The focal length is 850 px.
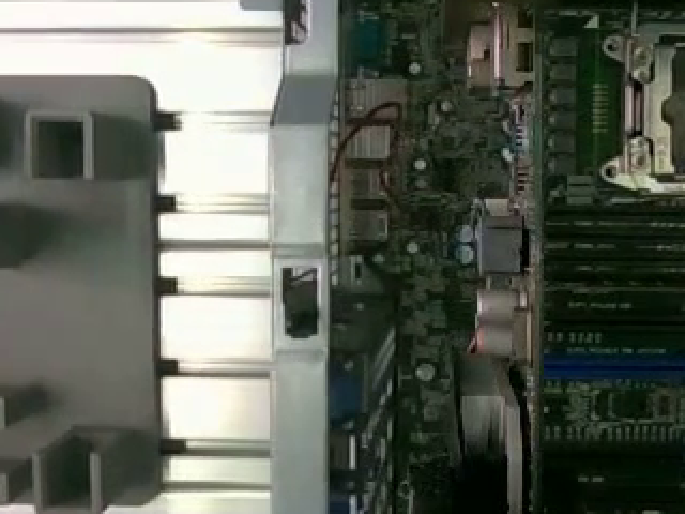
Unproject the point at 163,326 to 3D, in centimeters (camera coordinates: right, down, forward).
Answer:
(-8.6, 3.4, 42.8)

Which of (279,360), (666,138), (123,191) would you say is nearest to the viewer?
(279,360)

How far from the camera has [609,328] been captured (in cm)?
37.1

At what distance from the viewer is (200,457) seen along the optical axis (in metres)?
0.430

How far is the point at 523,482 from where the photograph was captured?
134 mm

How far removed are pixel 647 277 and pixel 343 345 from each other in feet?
0.521

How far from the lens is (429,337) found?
386 mm

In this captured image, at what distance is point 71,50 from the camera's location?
16.66 inches

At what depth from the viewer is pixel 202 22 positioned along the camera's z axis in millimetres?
411

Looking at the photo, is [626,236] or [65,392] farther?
[65,392]

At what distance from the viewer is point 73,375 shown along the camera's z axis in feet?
1.414

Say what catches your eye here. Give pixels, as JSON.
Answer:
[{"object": "gpu", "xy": [499, 420]}]

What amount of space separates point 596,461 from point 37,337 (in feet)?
0.899

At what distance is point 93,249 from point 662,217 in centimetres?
26.9

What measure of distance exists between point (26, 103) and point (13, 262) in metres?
0.076

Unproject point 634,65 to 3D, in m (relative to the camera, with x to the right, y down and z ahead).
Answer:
(0.129, -0.085, 0.357)

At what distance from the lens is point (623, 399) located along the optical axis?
37.4cm

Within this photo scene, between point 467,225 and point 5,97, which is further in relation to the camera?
point 5,97
